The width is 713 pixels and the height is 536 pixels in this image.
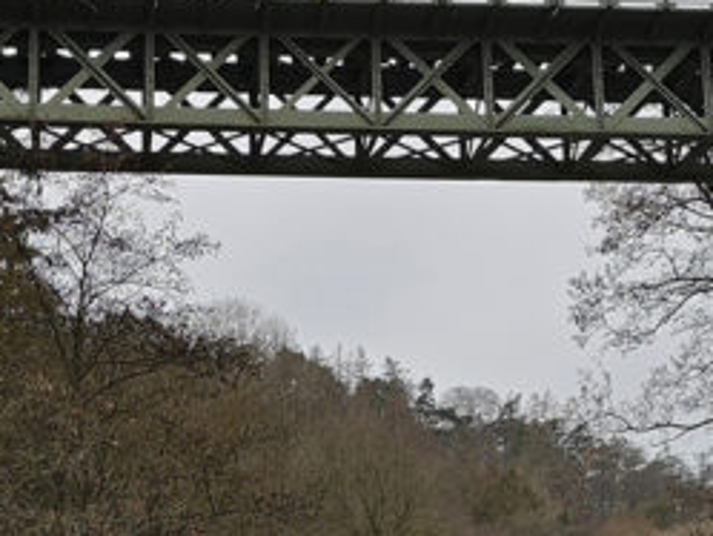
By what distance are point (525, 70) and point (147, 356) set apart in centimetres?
705

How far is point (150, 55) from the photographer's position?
23766 mm

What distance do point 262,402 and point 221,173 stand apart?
827cm

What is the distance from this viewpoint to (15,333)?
2414cm

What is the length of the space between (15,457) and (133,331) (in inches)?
125

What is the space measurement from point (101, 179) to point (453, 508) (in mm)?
37723

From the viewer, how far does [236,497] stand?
25.6 metres

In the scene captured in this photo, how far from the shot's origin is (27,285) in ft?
81.4

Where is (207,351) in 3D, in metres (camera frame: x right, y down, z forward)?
(-2.24, 1.25, 24.47)

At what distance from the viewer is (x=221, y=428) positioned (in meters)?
26.8

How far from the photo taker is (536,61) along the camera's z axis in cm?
2539

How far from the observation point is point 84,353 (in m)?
23.7

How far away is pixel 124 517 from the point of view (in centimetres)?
2154

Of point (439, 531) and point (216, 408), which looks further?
point (439, 531)

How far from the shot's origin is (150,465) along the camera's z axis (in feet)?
77.4

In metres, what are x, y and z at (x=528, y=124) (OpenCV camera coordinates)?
(2.49, -2.07, 24.03)

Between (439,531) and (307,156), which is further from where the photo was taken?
(439,531)

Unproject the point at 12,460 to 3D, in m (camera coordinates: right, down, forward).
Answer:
(-4.57, 2.55, 21.49)

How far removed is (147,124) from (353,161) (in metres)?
3.12

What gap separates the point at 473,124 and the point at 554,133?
1.23m
